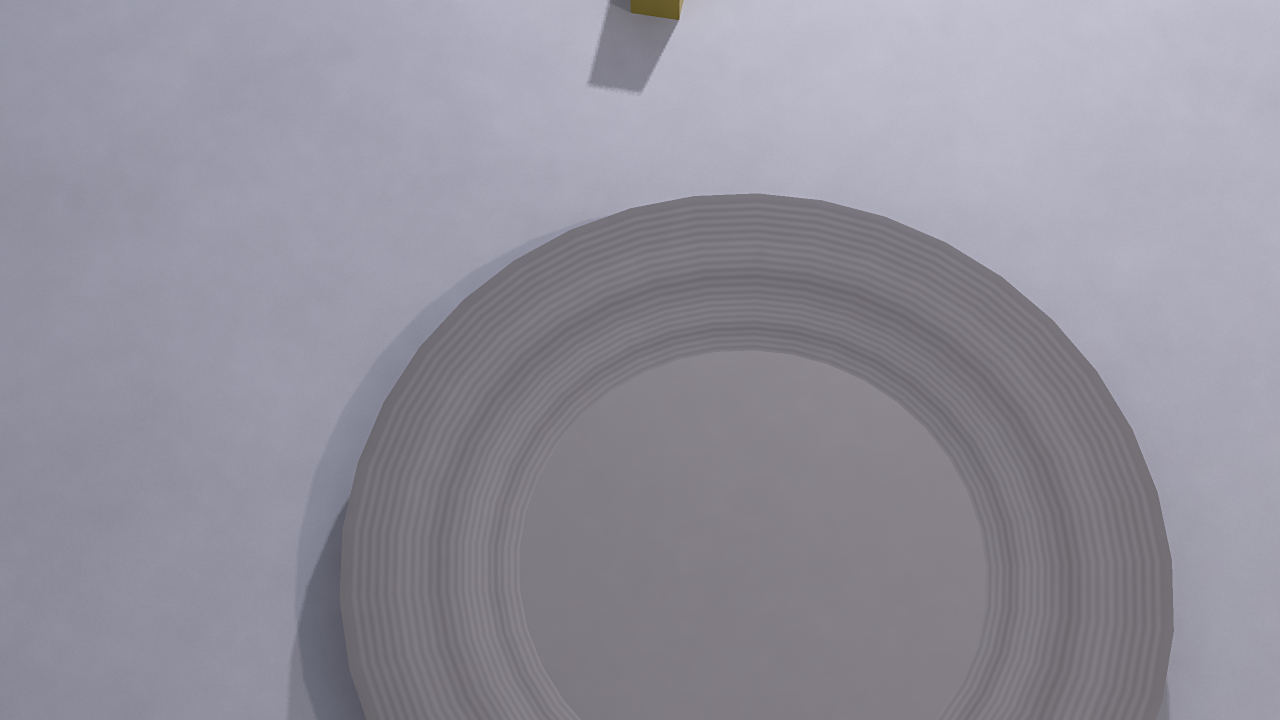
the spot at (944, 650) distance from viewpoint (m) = 0.477
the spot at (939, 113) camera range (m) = 0.572
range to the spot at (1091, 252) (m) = 0.545
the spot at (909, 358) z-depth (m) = 0.517
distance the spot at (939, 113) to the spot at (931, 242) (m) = 0.070
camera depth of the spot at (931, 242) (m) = 0.526
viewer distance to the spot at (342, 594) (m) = 0.472
